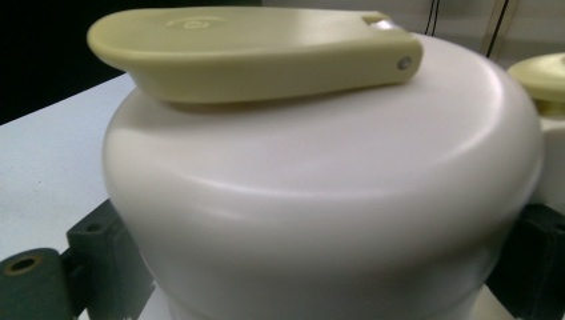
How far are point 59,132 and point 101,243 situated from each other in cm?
30.7

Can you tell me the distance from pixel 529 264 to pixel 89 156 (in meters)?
0.295

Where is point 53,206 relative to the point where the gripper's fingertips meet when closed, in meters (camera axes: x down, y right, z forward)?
(0.027, -0.172, 0.093)

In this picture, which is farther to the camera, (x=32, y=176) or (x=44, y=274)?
(x=32, y=176)

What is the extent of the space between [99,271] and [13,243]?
0.176 metres

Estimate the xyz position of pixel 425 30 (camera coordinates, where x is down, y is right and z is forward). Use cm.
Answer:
(-54.1, 60.0, 120.1)

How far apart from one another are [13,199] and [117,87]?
213mm

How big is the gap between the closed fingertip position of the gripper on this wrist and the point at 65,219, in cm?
17.8

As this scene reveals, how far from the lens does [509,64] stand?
43.86 inches

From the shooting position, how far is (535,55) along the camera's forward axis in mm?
1064

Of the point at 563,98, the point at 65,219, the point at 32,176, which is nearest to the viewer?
the point at 563,98

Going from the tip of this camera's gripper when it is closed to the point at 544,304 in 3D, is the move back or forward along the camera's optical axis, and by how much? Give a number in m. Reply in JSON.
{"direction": "back", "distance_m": 0.050}

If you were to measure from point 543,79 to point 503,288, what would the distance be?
50 millimetres

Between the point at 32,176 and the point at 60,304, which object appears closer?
the point at 60,304

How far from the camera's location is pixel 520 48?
3.515 feet

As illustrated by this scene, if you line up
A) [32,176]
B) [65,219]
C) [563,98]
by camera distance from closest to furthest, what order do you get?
[563,98], [65,219], [32,176]

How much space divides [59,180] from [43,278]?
21.8cm

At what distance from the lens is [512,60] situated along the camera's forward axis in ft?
3.621

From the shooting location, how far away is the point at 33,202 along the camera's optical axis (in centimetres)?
21.1

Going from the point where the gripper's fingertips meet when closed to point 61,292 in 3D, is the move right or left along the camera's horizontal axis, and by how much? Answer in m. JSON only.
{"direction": "left", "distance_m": 0.052}

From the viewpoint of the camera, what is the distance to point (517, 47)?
107.2 centimetres

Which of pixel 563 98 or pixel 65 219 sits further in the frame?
pixel 65 219

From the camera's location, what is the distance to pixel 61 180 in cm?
22.9

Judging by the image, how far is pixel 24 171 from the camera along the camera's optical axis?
0.245m

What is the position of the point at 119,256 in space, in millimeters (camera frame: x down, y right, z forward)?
(22, -36, 64)

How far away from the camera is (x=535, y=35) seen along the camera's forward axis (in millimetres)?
1032

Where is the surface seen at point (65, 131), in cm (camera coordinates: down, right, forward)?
(-2.9, -22.4, 29.8)
